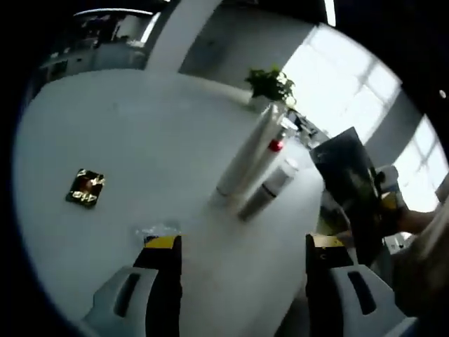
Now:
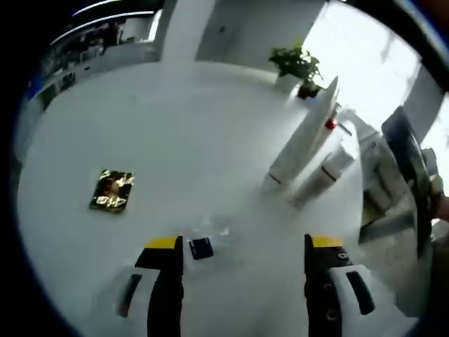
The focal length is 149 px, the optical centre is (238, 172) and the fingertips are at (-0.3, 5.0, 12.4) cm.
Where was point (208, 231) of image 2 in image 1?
[161, 233]
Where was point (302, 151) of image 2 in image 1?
[244, 168]
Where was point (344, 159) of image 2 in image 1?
[282, 177]
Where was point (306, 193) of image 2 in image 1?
[251, 207]
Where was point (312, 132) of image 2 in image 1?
[251, 153]
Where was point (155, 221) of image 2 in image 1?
[119, 219]
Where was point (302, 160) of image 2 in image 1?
[244, 177]
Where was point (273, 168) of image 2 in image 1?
[220, 182]
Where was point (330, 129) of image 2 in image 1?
[275, 151]
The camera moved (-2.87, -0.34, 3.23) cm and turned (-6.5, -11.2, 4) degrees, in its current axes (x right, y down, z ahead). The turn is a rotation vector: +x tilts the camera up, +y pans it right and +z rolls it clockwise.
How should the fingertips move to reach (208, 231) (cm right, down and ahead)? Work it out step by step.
Same point in image 1: (161, 233)
Lens distortion: too large to triangulate
Depth ≈ 15.5 cm
Right of the camera ≈ -3.4 cm
Down from the camera ≈ 6.6 cm
Offset = (right, down, depth) - fingertips = (-3.4, 6.6, 15.5) - (-0.3, 5.0, 12.4) = (-3.1, 1.6, 3.1) cm
Between the fingers? no
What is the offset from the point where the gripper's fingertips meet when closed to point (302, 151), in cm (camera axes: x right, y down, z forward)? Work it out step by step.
Same point in image 1: (244, 168)
Lens distortion: too large to triangulate
Depth ≈ 15.4 cm
Right of the camera ≈ 7.2 cm
Down from the camera ≈ -2.4 cm
Offset = (right, down, depth) - fingertips = (7.2, -2.4, 15.4) - (-0.3, 5.0, 12.4) = (7.5, -7.4, 3.0) cm
Between the fingers? no
